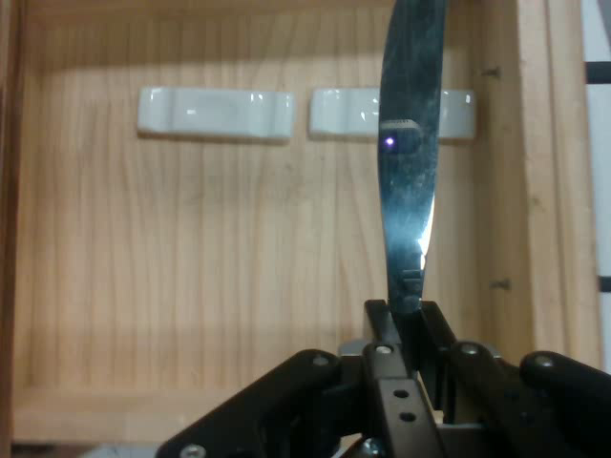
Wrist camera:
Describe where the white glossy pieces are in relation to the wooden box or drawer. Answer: The white glossy pieces are lying inside the wooden box or drawer, next to each other.
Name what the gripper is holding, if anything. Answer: A shiny metal knife.
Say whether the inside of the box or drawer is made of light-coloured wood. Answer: Yes, light wood.
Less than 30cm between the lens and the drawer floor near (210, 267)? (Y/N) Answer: N
